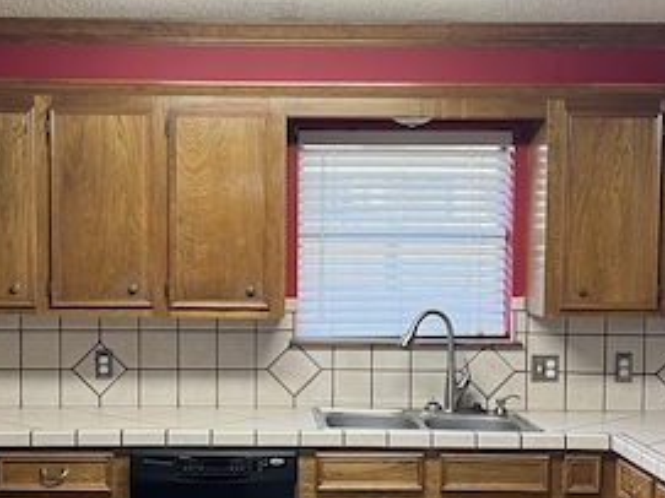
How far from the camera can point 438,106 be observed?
410 cm

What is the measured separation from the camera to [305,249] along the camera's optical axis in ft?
14.6

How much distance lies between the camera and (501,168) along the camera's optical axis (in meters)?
4.49

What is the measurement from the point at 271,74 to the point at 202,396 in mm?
1286

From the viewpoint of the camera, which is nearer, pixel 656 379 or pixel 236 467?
pixel 236 467

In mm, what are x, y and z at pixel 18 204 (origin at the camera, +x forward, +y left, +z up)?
(3952, 1155, 161)

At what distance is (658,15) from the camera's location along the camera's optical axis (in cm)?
396

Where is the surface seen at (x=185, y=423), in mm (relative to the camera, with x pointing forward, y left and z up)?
(3893, 534, -632)

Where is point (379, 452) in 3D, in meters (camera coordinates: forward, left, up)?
(3.76, -0.16, -0.71)

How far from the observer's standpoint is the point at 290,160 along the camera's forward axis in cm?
441

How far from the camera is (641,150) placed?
13.5 ft

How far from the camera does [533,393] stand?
4395 mm

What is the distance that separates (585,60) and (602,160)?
1.30 ft

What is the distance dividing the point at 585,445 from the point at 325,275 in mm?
1264

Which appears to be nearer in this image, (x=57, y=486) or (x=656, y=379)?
(x=57, y=486)

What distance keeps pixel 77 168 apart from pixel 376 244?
125 cm

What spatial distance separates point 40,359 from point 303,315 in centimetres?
107

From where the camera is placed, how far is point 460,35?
13.4 feet

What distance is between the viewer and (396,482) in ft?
12.3

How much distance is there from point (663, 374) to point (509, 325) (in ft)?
2.09
